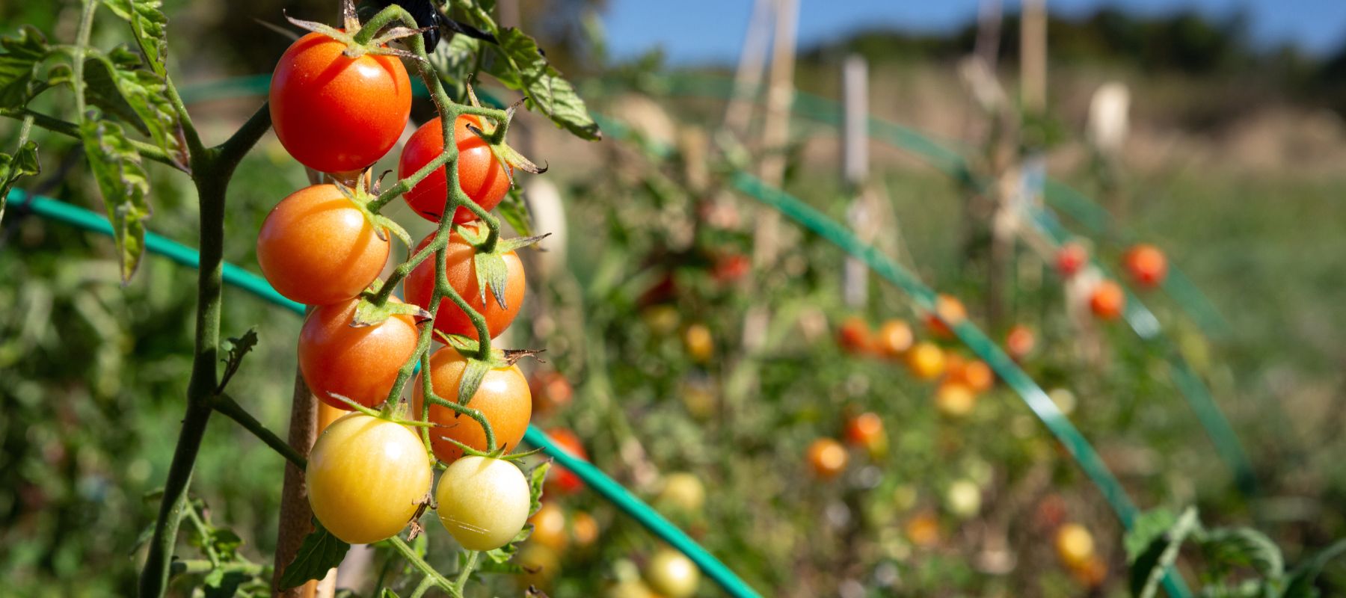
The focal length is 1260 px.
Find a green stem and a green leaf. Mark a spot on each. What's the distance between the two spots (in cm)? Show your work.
Green stem: at (257, 428), depth ~ 28.3 cm
Green leaf: at (119, 186), depth ~ 23.4 cm
Difference across the image ~ 5.1 cm
Depth difference = 28.3 - 23.4 = 4.9 cm
Distance = sqrt(difference across the image**2 + depth difference**2) = sqrt(5.1**2 + 4.9**2) = 7.1 cm
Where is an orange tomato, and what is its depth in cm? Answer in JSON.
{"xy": [319, 247], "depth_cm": 26.1}
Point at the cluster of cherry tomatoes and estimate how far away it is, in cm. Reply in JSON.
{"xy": [370, 357], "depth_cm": 26.7}
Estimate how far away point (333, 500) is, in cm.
25.7
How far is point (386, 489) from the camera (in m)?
0.255
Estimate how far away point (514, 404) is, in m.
0.276
